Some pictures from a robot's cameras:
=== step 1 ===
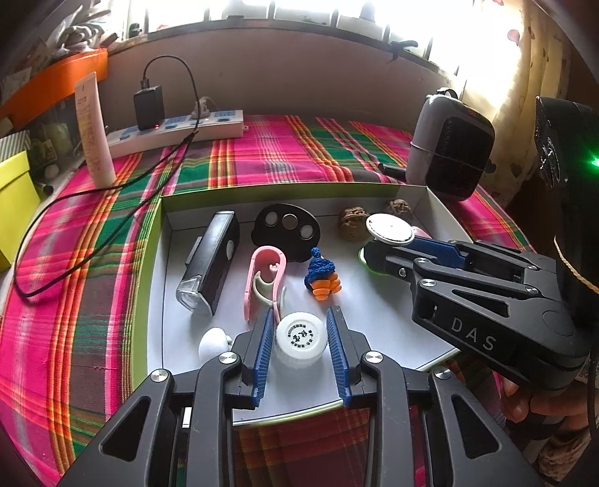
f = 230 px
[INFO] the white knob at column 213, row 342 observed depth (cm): 9.6
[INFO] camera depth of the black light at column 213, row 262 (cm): 12.3
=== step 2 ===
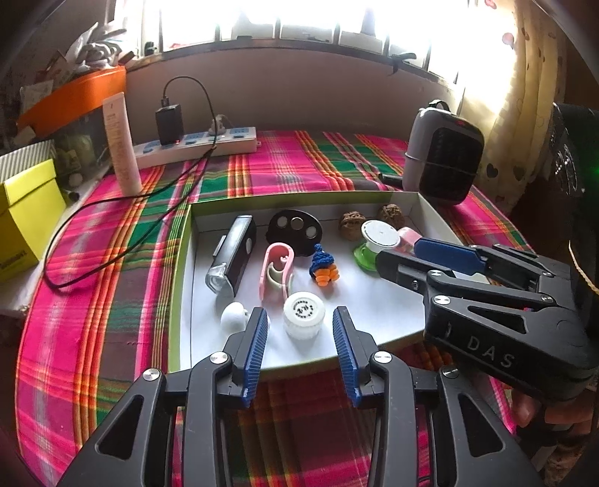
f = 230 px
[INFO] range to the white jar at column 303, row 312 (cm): 14.2
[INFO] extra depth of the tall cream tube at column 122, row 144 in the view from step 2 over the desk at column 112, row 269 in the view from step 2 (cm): 3.0
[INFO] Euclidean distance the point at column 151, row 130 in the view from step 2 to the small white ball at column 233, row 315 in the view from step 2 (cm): 53.8
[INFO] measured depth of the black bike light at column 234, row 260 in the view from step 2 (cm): 15.7
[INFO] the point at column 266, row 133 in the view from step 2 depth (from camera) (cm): 42.4
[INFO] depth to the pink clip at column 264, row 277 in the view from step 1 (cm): 13.6
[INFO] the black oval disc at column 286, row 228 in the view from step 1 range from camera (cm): 15.0
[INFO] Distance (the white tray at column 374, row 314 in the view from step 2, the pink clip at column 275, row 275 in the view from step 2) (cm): 8.0
